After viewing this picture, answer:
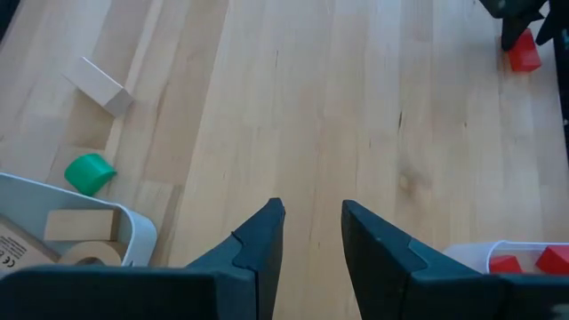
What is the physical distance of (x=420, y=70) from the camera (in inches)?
15.23

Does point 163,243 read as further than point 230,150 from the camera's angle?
No

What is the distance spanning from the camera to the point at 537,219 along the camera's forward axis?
0.35 meters

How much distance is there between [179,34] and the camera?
36.0cm

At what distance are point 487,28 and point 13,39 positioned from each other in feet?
2.05

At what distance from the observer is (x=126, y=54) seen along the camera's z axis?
345mm

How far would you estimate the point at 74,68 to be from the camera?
30.4 cm

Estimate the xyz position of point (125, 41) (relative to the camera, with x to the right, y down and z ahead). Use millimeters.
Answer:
(-198, -149, 350)

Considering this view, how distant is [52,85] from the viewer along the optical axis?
1.062 ft

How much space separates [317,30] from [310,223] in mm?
254

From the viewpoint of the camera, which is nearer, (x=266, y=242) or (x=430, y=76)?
(x=266, y=242)

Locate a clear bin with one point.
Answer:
[134, 233]

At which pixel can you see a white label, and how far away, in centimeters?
(11, 252), 25.8 centimeters

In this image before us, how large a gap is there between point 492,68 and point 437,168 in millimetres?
184

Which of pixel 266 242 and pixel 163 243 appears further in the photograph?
pixel 163 243

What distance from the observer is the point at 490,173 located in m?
0.36

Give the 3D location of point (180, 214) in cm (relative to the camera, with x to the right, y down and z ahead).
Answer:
(-11.3, 5.4, 30.3)

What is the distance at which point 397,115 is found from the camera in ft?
1.20

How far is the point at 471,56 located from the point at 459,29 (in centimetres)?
4.5
